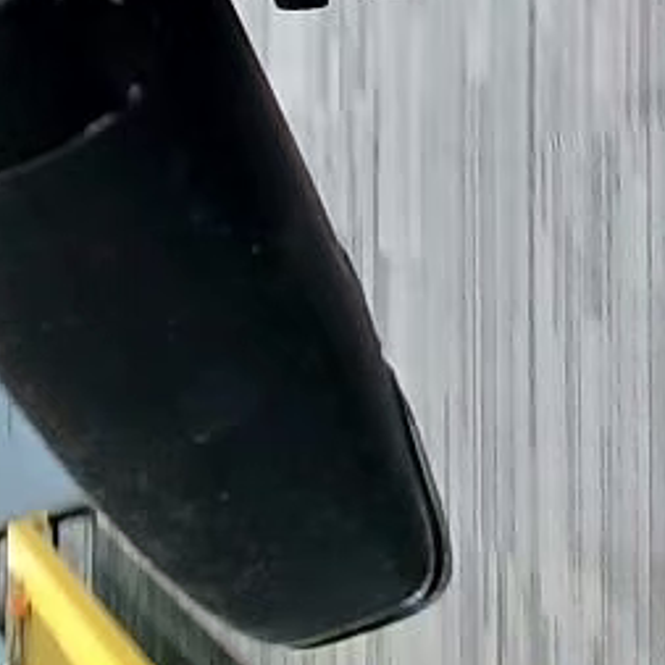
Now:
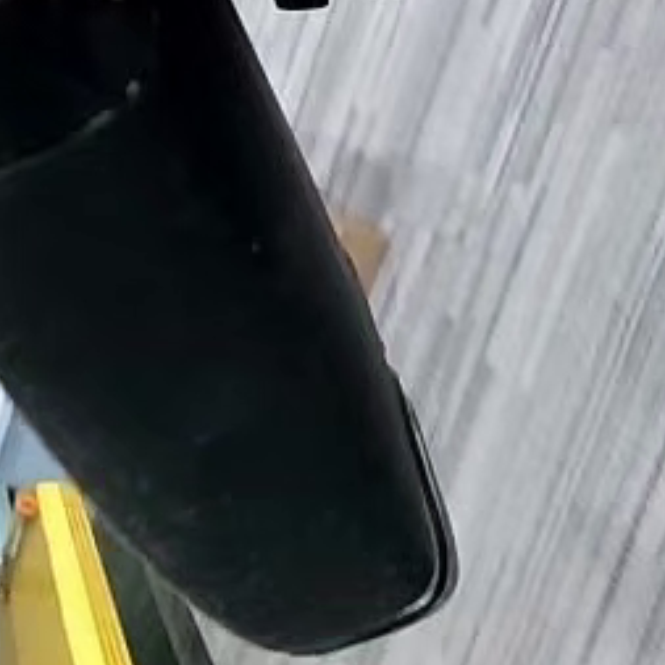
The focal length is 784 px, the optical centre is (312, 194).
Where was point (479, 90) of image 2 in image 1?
[310, 45]
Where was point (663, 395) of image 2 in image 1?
[519, 207]
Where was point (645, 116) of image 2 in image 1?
[438, 4]
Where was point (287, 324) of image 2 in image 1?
on the gripper
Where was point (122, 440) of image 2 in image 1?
on the gripper
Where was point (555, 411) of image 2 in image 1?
[448, 265]
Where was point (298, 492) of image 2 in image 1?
on the gripper
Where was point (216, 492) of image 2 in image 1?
on the gripper
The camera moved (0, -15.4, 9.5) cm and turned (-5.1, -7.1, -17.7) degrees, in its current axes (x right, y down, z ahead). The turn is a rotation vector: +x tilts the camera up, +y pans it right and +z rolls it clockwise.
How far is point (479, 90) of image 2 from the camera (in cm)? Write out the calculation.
Match in image 1: (310, 45)
Lens distortion: small
Corrected for the turn = (310, 45) rotated by (5.1, 7.1, 17.7) degrees = (465, -8)
Shift in y = -8 - 90 = -98 px
Pixels from centre = -8 - 194 = -202 px
Depth = (focal length * move down - pixels from centre * move ahead) / shift = (784 * (-15.4) - (-202) * 9.5) / (-98) = (-12073.6 - (-1919)) / (-98) = -10154.6 / (-98) = 103.6 cm
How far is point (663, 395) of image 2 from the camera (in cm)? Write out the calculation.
Match in image 1: (519, 207)
Lens distortion: small
Corrected for the turn = (519, 207) rotated by (5.1, 7.1, 17.7) degrees = (622, 217)
Shift in y = 217 - 395 = -178 px
Pixels from centre = 217 - 194 = 23 px
Depth = (focal length * move down - pixels from centre * move ahead) / shift = (784 * (-15.4) - 23 * 9.5) / (-178) = (-12073.6 - 218.5) / (-178) = -12292.1 / (-178) = 69.1 cm
